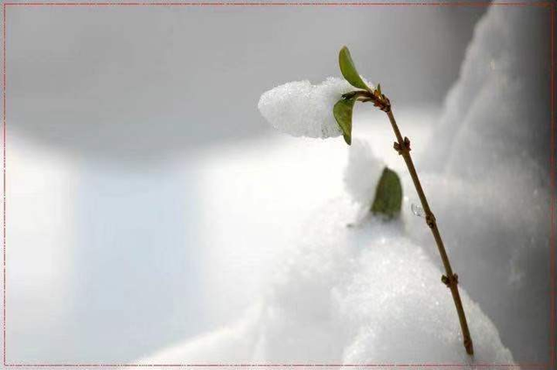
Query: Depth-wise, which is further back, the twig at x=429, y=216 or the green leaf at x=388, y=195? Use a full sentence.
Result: Between the twig at x=429, y=216 and the green leaf at x=388, y=195, the one lying at greater depth is the green leaf.
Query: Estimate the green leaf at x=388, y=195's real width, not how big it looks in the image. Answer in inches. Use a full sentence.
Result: The physical width of the green leaf at x=388, y=195 comes out to 0.5 inches.
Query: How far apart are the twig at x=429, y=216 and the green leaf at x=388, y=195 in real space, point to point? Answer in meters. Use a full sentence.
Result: The real-world distance between the twig at x=429, y=216 and the green leaf at x=388, y=195 is approximately 0.082 meters.
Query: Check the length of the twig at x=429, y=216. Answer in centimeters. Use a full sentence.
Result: From one end to the other, the twig at x=429, y=216 is roughly 10.1 centimeters.
